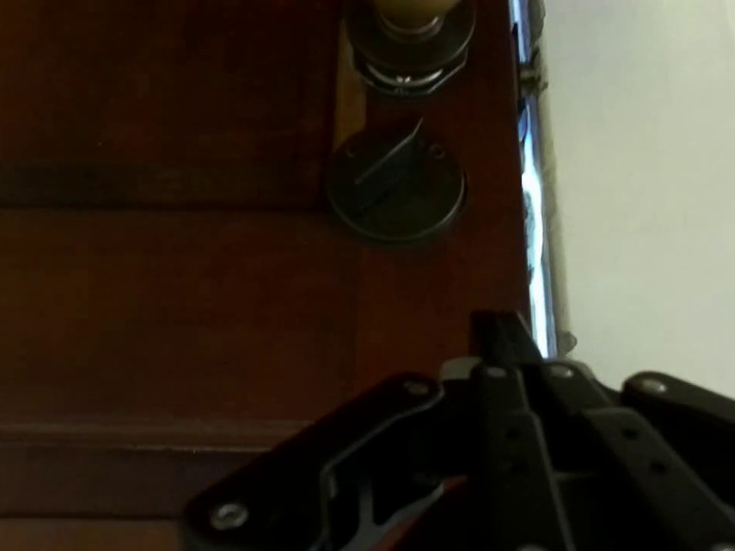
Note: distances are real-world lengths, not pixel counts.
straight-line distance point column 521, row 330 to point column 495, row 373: 0.030 m
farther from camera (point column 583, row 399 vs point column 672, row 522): point column 583, row 399
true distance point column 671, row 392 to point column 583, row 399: 0.019 m
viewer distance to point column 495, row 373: 0.126 m
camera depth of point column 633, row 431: 0.095 m
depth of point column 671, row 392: 0.114 m
